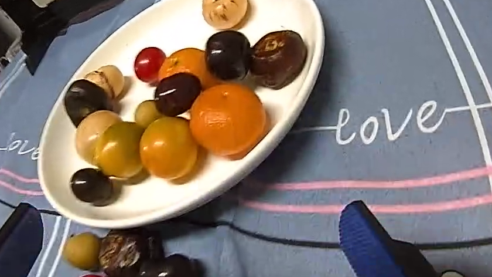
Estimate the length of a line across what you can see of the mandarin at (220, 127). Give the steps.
True span ≈ 4.4 cm
Edge pixels: (201, 146), (255, 93)
Span in pixels = √((255 − 201)² + (146 − 93)²) = 76 px
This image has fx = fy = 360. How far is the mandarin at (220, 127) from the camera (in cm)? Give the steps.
Depth = focal length × true span / span in pixels = 360 × 4.4 / 76 = 20.8 cm
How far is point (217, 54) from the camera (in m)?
0.235
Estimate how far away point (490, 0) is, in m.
0.176
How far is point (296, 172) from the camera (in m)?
0.199
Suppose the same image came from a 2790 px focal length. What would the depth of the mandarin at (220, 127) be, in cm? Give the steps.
Depth = focal length × true span / span in pixels = 2790 × 4.4 / 76 = 161.5 cm
